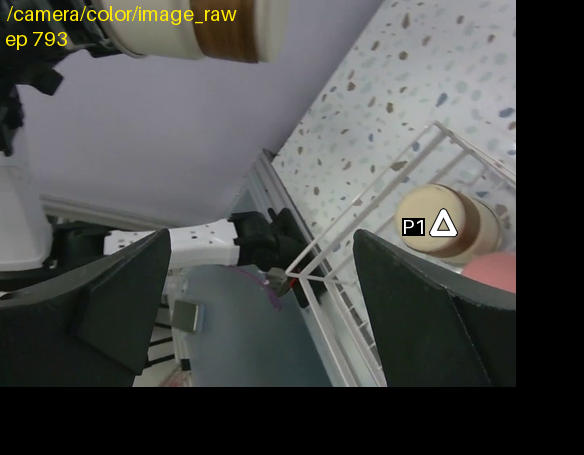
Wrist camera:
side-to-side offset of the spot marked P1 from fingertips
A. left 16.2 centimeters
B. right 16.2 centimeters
B. right 16.2 centimeters
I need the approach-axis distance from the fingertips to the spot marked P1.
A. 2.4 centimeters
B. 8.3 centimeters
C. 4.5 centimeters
B. 8.3 centimeters
